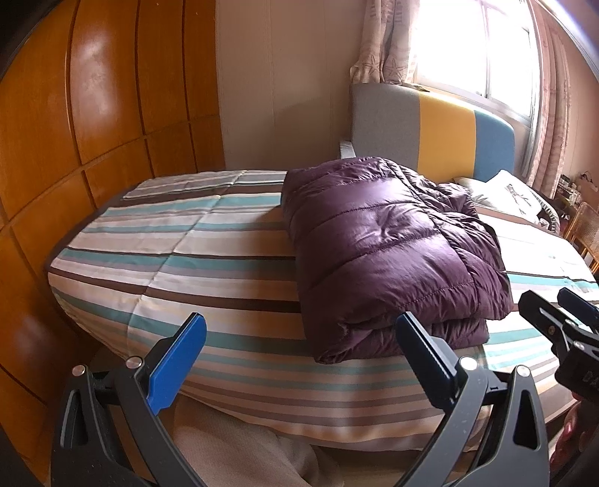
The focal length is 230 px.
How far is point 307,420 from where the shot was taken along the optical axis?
164mm

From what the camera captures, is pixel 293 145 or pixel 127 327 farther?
pixel 293 145

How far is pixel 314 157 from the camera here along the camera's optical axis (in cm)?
148.8

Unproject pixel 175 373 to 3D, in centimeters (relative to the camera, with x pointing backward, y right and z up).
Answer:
(-7.2, -4.9, -4.9)

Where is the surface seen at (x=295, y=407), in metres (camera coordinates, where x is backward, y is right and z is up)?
(-0.172, -0.003, -0.140)

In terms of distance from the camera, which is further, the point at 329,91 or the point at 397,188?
the point at 329,91

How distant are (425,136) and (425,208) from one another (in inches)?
41.85

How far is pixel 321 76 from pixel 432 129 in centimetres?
74.9

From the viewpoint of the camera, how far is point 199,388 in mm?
181

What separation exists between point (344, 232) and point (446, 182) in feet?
3.98

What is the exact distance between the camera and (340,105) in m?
1.24

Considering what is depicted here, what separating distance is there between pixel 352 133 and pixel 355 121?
0.210ft

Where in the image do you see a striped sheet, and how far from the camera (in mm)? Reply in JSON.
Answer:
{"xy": [210, 270], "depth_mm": 312}

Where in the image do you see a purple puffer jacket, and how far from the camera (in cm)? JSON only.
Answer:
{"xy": [393, 247], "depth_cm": 18.2}

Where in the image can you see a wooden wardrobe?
(94, 112)

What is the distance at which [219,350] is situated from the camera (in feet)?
0.70

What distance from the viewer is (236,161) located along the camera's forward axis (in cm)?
162.6

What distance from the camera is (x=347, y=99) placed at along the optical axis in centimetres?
120.9

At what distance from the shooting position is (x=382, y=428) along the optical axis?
148 mm

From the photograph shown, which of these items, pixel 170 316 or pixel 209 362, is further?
pixel 170 316
